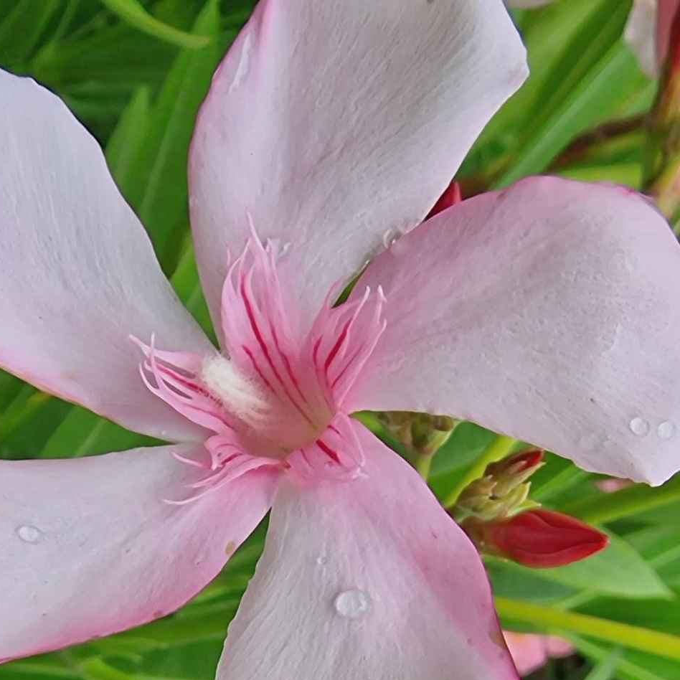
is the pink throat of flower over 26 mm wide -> no
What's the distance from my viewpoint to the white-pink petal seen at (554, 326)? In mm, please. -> 83 mm
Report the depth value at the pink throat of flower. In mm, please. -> 94 mm
